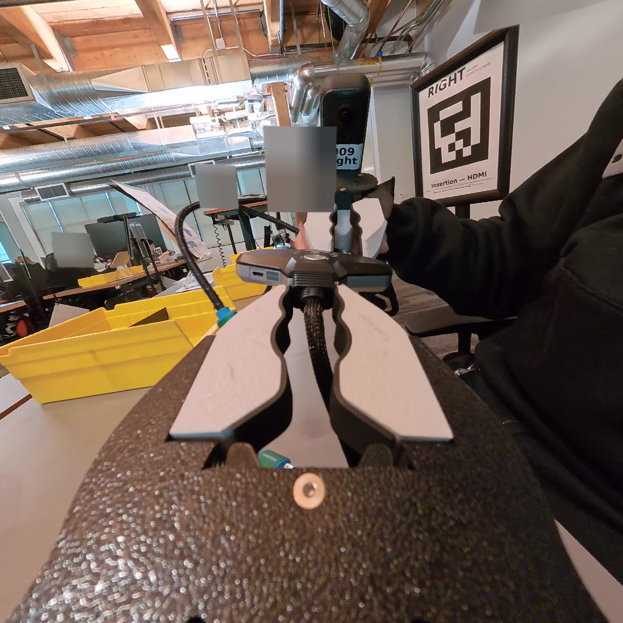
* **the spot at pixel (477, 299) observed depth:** 38.2 cm.
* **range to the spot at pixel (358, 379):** 7.6 cm.
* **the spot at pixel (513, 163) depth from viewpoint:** 249.8 cm.
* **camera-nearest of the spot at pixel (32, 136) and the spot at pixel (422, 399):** The spot at pixel (422, 399).
